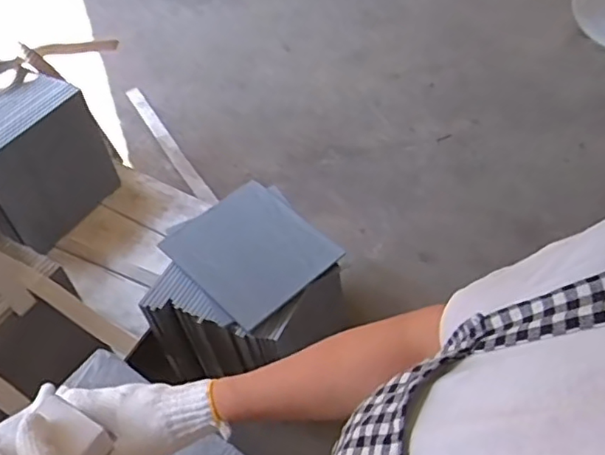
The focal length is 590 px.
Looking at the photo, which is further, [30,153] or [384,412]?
[30,153]

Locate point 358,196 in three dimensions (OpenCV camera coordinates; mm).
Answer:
(180, -101, 1898)

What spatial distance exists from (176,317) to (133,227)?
355 mm

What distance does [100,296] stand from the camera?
1395 mm

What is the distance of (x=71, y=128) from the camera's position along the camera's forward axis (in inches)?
56.91

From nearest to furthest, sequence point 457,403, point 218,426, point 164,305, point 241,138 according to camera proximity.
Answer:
point 457,403 → point 218,426 → point 164,305 → point 241,138

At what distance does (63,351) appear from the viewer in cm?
101.8

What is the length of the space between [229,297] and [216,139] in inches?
34.79

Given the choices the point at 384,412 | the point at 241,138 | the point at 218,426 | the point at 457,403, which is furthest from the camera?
the point at 241,138

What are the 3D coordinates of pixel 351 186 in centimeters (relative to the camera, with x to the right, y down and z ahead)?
(16.0, -13.3, 191.8)

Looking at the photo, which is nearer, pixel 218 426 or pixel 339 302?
pixel 218 426

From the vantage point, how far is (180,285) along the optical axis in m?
1.300

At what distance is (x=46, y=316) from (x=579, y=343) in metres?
0.966

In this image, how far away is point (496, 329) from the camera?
0.314 metres

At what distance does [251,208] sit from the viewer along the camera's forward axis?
144.7 cm

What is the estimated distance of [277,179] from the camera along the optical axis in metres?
1.916

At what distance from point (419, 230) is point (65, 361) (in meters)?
1.177

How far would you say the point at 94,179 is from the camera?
1531mm

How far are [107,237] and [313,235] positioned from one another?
20.99 inches

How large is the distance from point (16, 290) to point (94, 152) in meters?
0.584

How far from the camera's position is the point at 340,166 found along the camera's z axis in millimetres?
1947

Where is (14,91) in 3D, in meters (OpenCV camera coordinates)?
(-0.677, -0.320, 1.383)

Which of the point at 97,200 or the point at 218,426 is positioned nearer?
the point at 218,426
